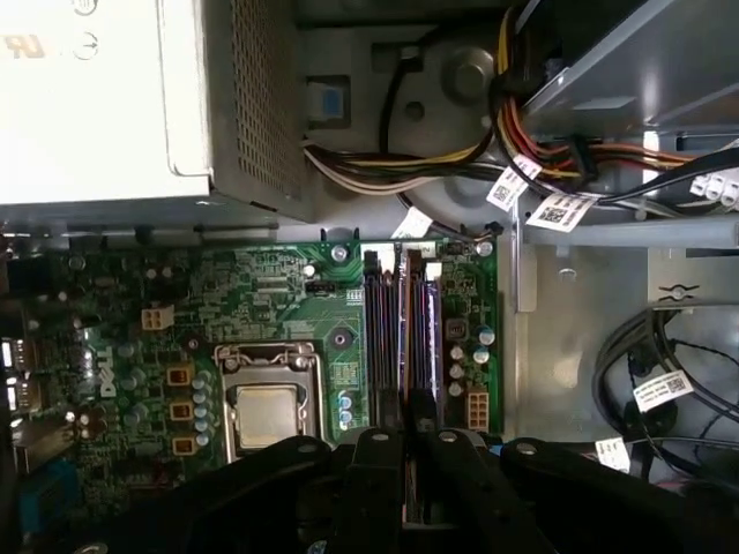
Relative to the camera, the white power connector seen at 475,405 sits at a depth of 22.7 cm.
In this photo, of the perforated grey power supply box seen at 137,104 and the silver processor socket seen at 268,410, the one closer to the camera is the perforated grey power supply box.
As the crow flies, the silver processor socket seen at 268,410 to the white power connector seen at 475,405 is 10.4 cm.
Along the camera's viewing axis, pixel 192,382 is 23.1 cm out.
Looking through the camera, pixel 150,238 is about 23.3 cm away.
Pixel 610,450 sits 22.5 cm from the camera.
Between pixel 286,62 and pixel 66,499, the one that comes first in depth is pixel 286,62.
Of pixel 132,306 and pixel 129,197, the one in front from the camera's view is pixel 129,197.
